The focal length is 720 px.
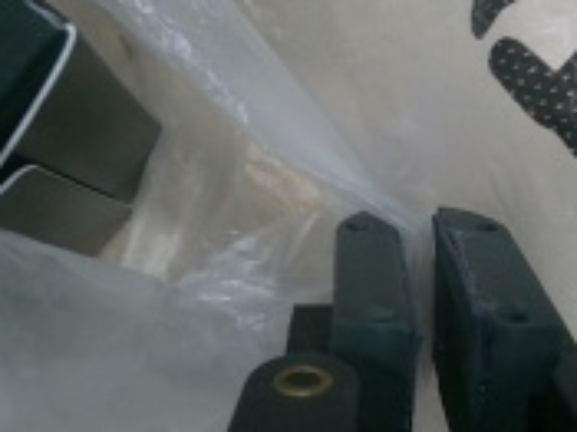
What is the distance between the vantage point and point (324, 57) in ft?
0.401

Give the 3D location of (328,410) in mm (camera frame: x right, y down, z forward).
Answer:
(4, 19, 68)

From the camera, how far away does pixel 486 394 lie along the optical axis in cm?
7.5

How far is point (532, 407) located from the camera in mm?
75

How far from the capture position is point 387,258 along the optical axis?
9.4 cm

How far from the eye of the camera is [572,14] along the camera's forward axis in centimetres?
11.0

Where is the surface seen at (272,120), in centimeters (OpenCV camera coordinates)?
(-0.2, -1.5, 11.2)

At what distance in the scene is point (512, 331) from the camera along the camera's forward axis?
74mm

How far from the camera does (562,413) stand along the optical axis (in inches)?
2.62

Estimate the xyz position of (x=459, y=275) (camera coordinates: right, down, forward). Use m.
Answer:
(0.021, 0.007, 0.086)

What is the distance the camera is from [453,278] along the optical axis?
0.088 meters

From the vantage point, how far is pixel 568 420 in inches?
2.55
